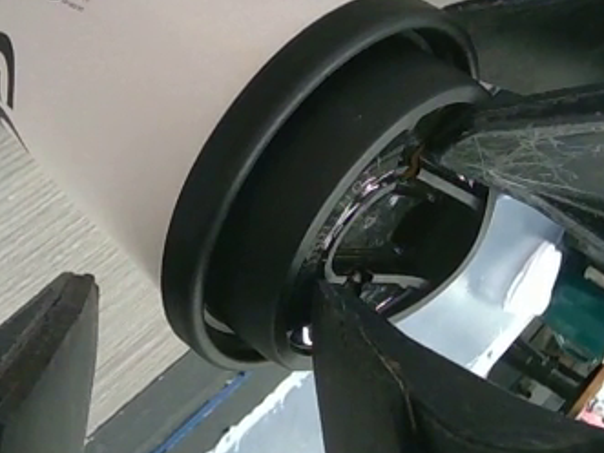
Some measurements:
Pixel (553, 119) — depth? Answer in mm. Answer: Roughly 144mm.
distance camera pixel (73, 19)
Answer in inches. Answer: It's 6in away.
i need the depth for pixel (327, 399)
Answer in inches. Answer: Roughly 5in from the viewpoint.
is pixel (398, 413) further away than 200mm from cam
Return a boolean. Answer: false
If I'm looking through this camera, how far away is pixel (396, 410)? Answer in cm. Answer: Approximately 8cm.
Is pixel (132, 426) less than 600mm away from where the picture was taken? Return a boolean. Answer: true
